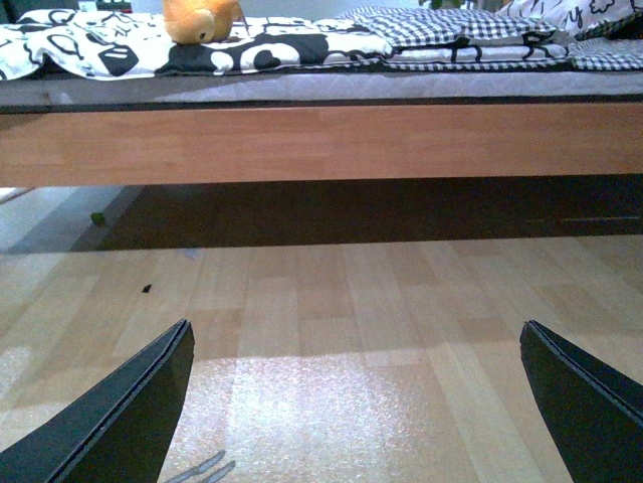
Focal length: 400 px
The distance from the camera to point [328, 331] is 87.9 centimetres.
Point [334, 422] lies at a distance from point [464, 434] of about 21.6 centimetres.
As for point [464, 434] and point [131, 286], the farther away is point [131, 286].
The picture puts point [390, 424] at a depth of 67.4 centimetres.
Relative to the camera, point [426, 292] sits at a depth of 98.5 centimetres.
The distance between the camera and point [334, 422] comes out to 68.0 centimetres.
